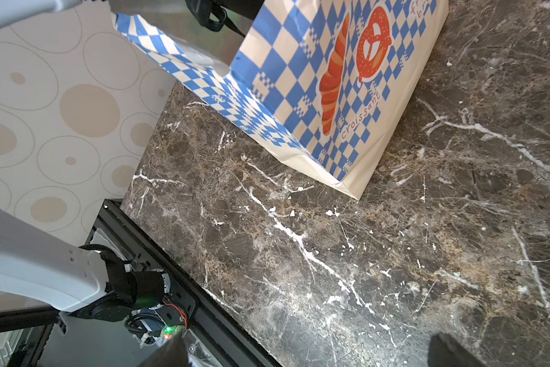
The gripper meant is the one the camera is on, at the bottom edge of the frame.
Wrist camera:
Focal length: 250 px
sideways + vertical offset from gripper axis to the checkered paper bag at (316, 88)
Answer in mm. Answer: right by 3mm / up by 79mm
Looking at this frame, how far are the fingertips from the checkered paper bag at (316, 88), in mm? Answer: roughly 139mm
